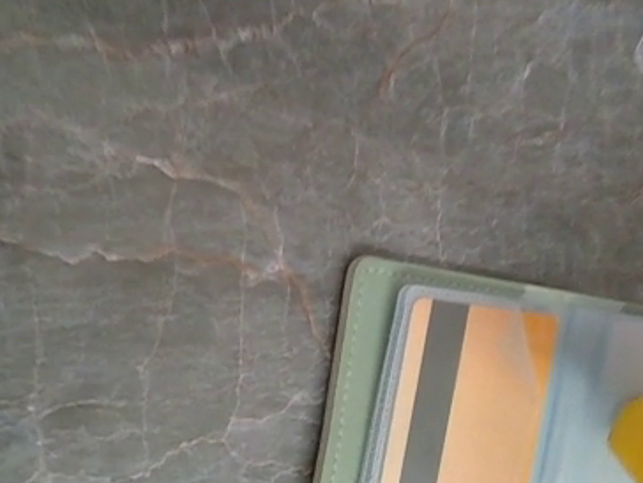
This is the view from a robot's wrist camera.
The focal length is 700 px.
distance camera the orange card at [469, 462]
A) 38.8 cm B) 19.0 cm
B)
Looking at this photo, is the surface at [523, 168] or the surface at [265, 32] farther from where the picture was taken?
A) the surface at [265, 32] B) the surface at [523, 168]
B)
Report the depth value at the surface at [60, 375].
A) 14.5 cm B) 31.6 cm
A)
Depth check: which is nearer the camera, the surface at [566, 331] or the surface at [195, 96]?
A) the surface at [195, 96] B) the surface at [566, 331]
A)
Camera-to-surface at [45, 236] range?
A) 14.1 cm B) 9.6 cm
A)
